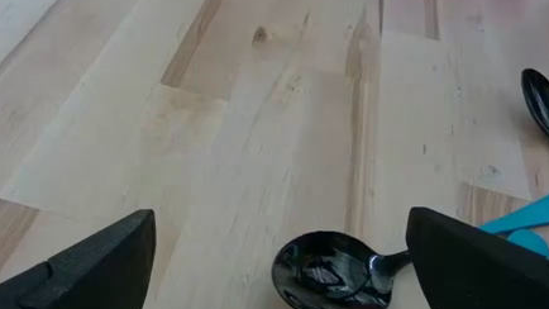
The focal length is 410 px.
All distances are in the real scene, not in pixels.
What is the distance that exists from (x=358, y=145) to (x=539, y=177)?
105mm

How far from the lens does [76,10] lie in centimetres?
26.8

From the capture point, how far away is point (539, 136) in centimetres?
26.3

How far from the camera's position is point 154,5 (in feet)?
0.930

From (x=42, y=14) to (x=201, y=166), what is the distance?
0.531ft

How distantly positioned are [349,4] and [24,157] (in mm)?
250

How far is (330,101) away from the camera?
0.831 feet

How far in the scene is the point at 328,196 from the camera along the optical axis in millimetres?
211

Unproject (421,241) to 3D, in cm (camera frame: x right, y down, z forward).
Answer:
(3.6, 2.1, 10.2)

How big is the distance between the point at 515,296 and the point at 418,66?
237 mm

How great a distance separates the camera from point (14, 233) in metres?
0.172

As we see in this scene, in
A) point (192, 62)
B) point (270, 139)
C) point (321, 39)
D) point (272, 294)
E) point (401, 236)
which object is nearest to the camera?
point (272, 294)

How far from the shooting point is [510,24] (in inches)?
13.29

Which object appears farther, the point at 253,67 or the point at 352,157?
the point at 253,67

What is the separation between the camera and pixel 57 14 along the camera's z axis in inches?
10.35

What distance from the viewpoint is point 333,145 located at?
0.232m

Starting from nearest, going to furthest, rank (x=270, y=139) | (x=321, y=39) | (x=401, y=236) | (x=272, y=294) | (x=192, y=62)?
(x=272, y=294) < (x=401, y=236) < (x=270, y=139) < (x=192, y=62) < (x=321, y=39)

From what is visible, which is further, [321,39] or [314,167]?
[321,39]

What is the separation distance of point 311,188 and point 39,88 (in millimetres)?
162

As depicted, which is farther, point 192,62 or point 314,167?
point 192,62

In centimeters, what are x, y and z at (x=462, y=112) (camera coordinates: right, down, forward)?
(11.8, -2.7, 26.6)

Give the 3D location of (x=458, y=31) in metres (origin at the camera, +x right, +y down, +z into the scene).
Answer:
(0.139, -0.094, 0.320)

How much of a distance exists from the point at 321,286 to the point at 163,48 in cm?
18.0
